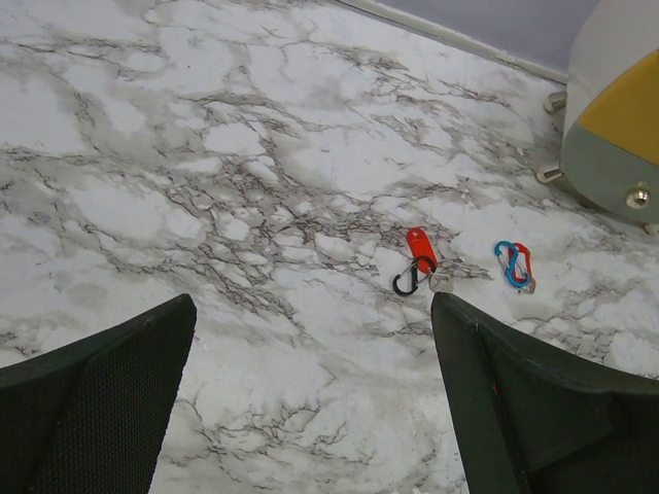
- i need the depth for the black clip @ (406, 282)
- 38.2 centimetres or so.
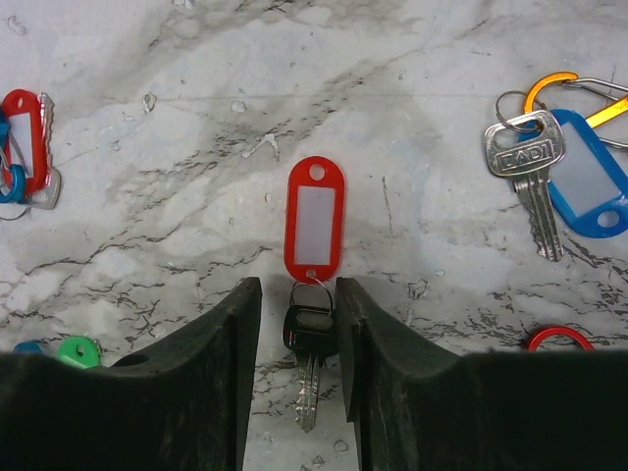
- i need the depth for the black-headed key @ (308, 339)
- 15.3 centimetres or so.
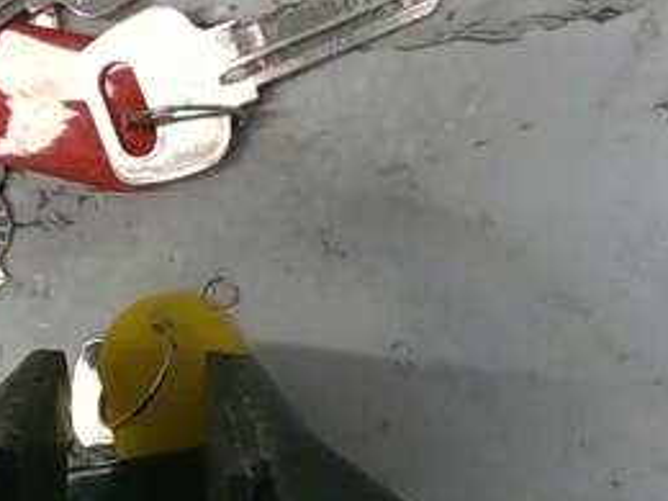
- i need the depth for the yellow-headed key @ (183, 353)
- 15.2 centimetres or so.
